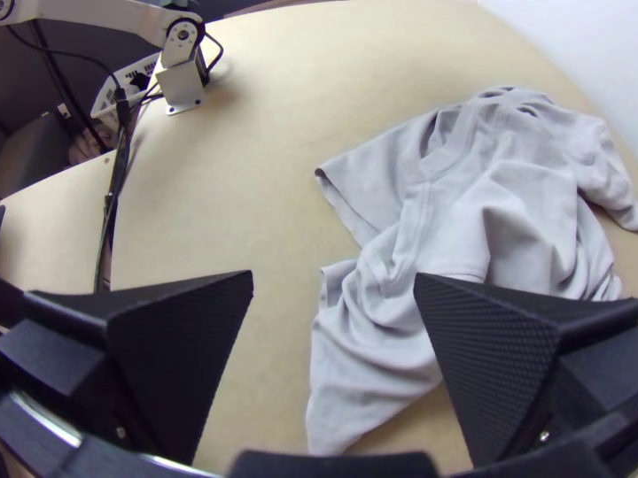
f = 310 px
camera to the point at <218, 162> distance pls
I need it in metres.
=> Around 0.308 metres.
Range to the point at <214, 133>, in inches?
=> Around 13.0 inches.
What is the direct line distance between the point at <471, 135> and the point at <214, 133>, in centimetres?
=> Around 29.2 centimetres.
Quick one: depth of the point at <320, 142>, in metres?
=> Around 0.311 metres.
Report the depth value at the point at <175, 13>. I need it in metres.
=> Around 0.252 metres.
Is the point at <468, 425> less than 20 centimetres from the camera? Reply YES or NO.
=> YES.
